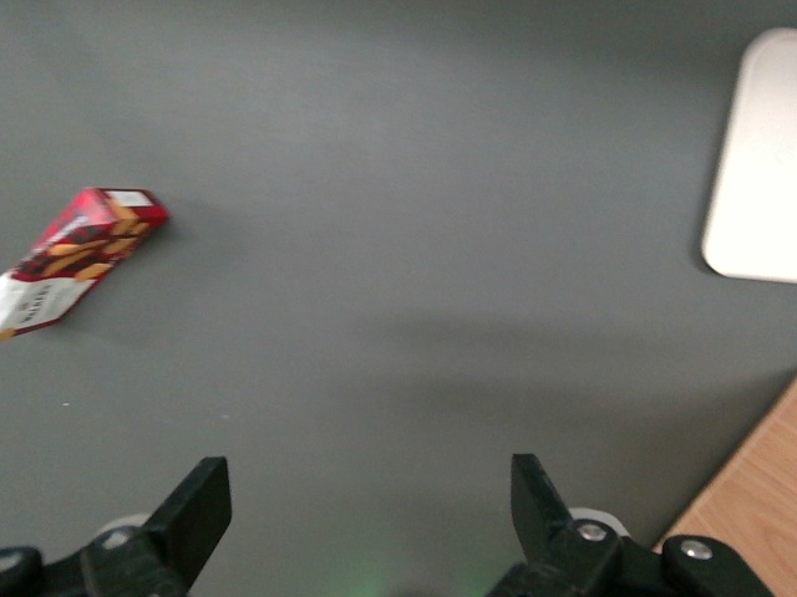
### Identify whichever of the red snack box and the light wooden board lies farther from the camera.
the light wooden board

